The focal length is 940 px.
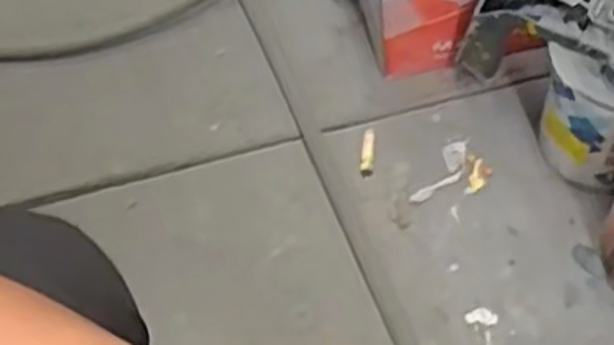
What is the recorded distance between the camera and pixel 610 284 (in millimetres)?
695

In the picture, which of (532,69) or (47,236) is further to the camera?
(532,69)

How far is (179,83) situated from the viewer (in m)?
0.80

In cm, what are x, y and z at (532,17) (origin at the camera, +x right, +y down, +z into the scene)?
(15.9, -10.9, 65.1)

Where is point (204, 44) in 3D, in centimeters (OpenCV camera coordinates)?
(-9.0, -11.2, 82.6)

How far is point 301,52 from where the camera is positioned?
2.723 ft

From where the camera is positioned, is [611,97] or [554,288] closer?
[611,97]

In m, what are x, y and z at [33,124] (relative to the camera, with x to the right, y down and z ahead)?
(-0.241, -0.043, 0.842)

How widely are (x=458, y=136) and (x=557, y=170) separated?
86mm

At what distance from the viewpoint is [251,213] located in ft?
2.48

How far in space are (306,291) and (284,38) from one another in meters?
0.24

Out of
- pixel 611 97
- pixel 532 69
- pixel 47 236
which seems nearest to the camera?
pixel 47 236

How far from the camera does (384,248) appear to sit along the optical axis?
0.73m

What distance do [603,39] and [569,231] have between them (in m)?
0.16

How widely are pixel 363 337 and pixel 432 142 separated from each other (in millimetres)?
173

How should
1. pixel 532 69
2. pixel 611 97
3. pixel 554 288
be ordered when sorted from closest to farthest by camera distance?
1. pixel 611 97
2. pixel 554 288
3. pixel 532 69

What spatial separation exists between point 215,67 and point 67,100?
0.14 meters

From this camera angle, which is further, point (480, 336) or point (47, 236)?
point (480, 336)

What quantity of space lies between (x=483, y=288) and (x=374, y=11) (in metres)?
0.23

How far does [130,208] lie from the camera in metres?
0.76

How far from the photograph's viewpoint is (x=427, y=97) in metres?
0.78

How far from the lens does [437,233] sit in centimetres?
73.2

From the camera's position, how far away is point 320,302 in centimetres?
71.9
